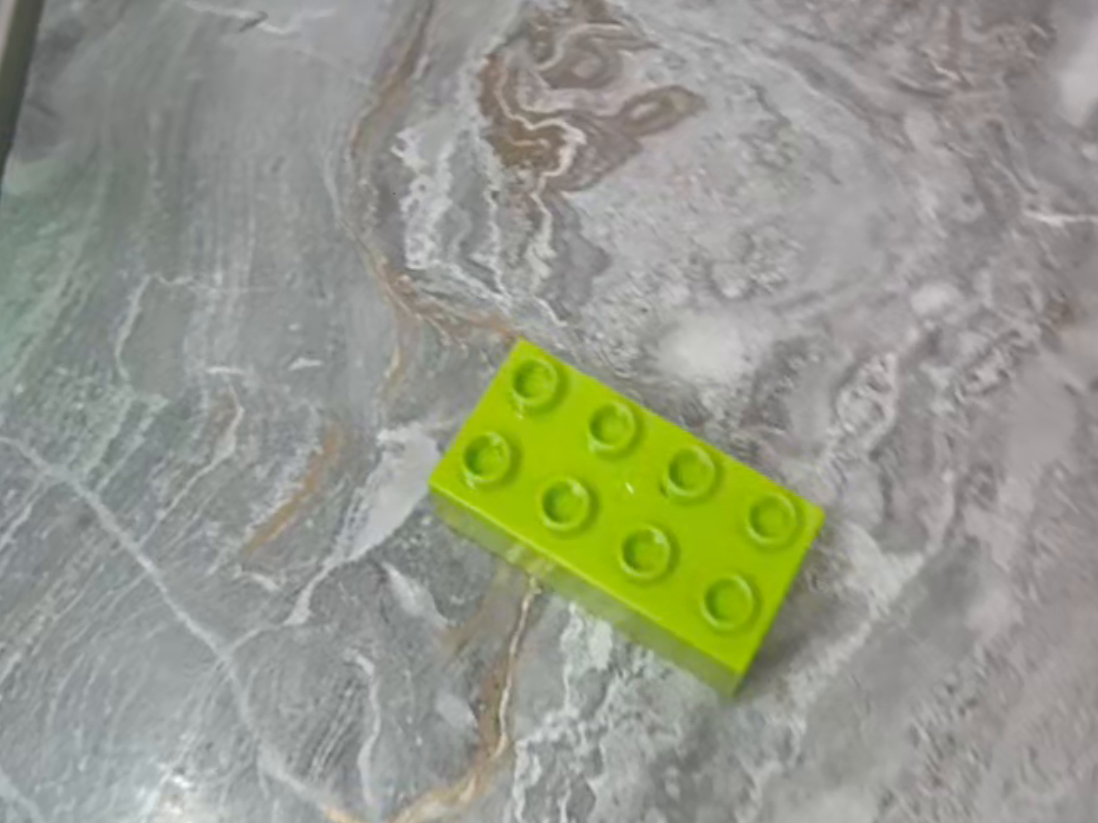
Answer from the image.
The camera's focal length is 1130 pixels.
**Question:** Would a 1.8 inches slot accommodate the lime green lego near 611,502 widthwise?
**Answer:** Yes

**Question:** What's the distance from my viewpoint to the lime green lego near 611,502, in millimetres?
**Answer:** 195 millimetres or so.

